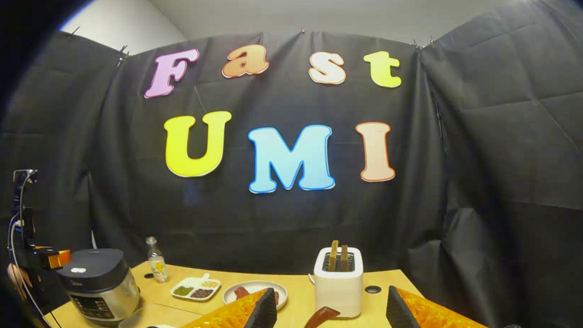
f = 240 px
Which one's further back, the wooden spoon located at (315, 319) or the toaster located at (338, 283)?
The toaster is more distant.
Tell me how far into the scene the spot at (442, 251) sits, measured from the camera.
The depth is 78.7 cm.
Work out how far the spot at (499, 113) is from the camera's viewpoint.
Depth: 57.8 cm.
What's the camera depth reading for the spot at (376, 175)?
Depth: 100.6 cm.
